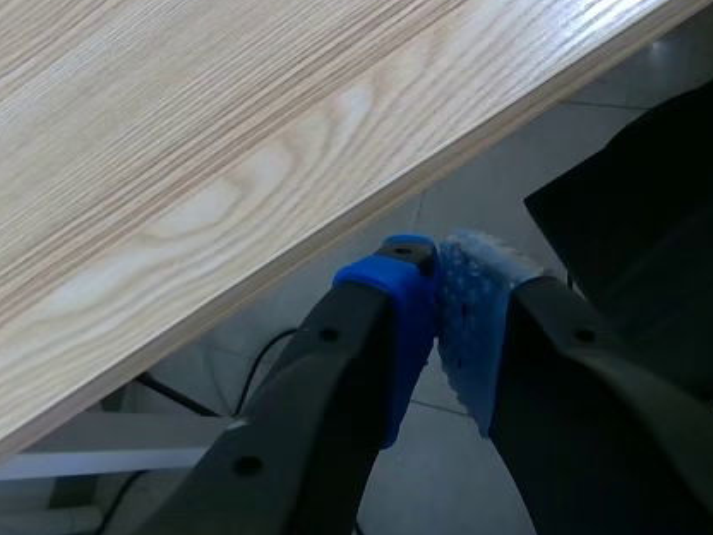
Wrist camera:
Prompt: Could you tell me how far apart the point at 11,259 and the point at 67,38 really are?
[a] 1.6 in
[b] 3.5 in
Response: b

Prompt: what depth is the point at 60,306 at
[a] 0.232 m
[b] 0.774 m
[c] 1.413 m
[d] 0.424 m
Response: a

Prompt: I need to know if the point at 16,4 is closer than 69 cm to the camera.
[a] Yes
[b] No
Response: a

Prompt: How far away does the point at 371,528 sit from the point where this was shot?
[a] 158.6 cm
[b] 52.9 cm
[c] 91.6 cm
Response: c

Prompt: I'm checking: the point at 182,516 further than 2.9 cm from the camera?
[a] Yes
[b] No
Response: a

